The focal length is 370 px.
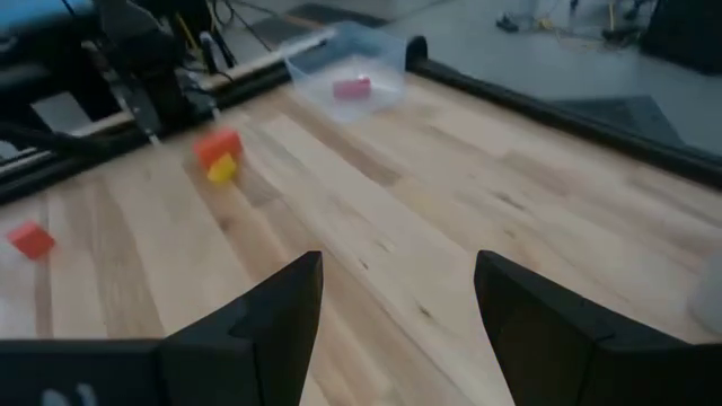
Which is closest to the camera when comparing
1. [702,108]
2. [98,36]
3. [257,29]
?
[98,36]

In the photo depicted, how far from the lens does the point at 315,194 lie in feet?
1.438

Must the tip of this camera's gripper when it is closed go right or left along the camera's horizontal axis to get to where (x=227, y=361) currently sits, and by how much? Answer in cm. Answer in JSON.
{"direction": "left", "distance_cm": 2.9}

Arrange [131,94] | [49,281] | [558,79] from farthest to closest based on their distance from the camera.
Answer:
[558,79], [131,94], [49,281]

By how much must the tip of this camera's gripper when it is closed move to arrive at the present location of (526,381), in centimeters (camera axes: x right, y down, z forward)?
(2.4, 2.0, -3.1)

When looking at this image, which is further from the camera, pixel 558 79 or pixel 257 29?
pixel 257 29

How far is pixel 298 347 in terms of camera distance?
0.264ft

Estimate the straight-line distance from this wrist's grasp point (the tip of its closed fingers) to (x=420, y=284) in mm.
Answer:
225

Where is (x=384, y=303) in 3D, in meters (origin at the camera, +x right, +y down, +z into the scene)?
(0.016, 0.085, 0.317)

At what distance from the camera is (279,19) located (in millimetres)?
3854

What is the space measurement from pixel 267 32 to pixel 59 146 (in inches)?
138.75

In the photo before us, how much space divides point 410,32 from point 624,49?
1569 mm

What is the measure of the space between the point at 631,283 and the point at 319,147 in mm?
382

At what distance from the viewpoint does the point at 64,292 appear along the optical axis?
38.2 centimetres

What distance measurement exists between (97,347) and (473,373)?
10.77 inches

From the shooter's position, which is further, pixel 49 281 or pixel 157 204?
pixel 157 204

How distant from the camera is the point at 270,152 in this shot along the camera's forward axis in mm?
519

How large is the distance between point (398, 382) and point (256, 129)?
44.1 centimetres

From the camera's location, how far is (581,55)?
7.873ft

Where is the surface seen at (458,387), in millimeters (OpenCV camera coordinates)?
(66, 130, 259)

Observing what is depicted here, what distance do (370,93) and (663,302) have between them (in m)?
0.420

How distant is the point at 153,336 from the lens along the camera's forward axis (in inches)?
12.86

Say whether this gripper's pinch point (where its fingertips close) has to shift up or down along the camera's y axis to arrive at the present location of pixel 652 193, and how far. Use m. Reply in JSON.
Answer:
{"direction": "up", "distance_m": 0.030}

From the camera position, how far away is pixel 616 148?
1.352 ft

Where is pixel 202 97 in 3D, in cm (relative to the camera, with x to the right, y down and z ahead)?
(-28.1, -18.6, 62.7)

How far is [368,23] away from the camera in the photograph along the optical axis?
133.31 inches

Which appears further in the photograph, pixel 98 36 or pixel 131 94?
pixel 98 36
